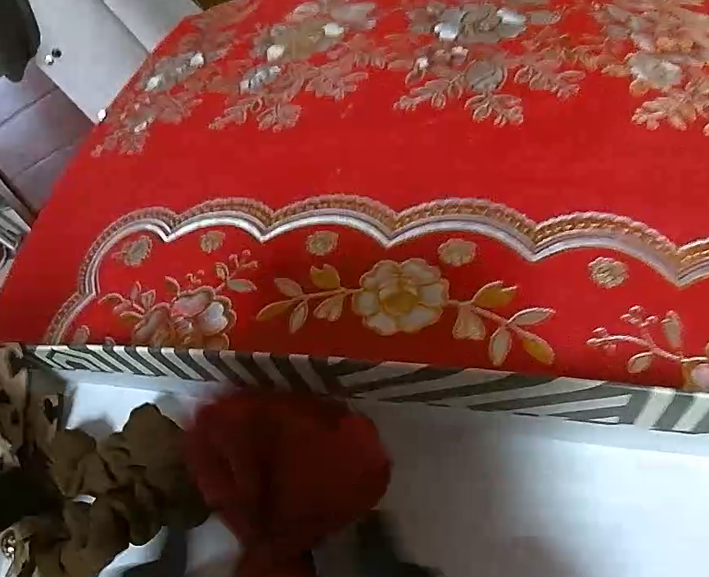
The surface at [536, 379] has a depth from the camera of 9.6 centimeters.
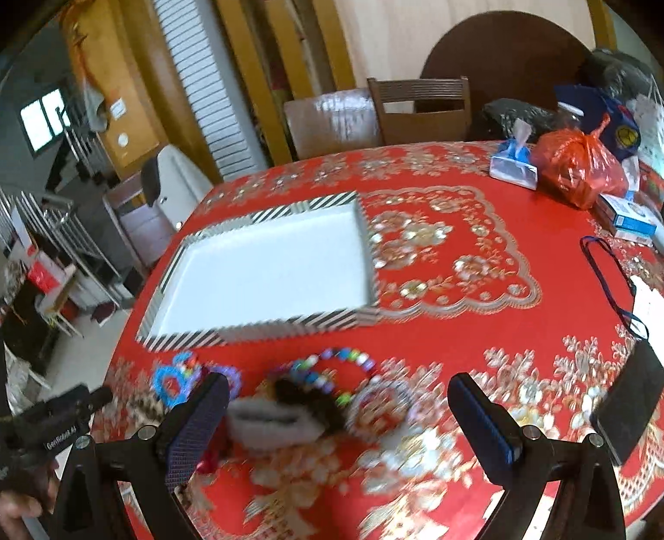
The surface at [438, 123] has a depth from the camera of 85.0 centimeters.
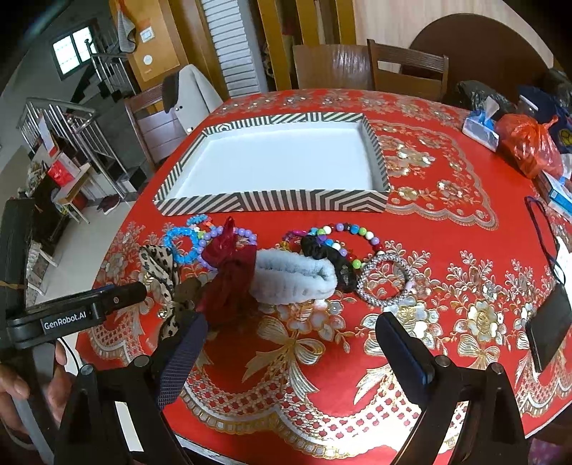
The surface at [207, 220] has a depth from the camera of 27.7 centimeters.
